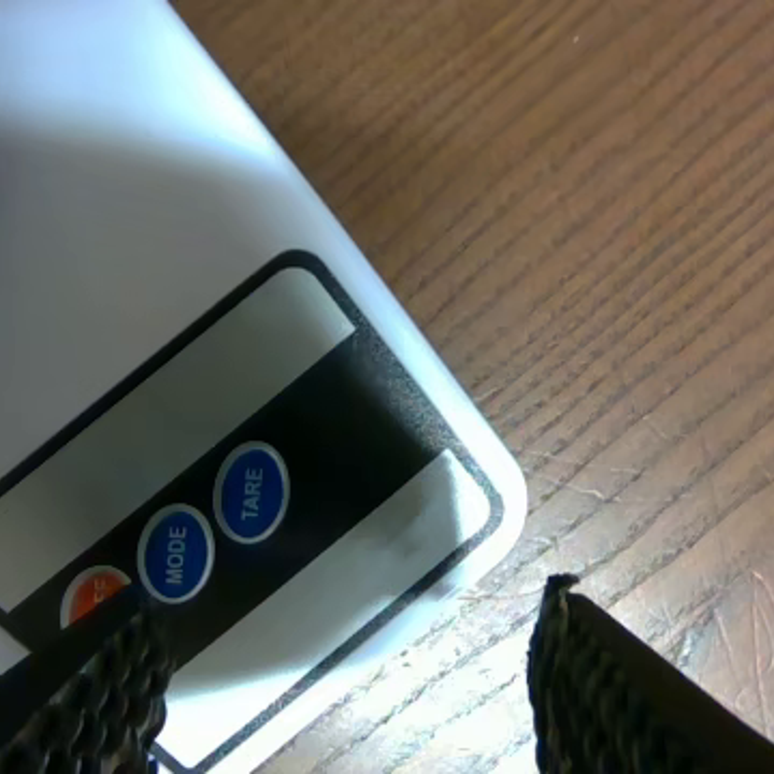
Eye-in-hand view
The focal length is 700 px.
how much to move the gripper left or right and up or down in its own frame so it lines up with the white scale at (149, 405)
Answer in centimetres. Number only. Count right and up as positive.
-2.8, 2.7
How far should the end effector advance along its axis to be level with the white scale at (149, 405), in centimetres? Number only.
1.5
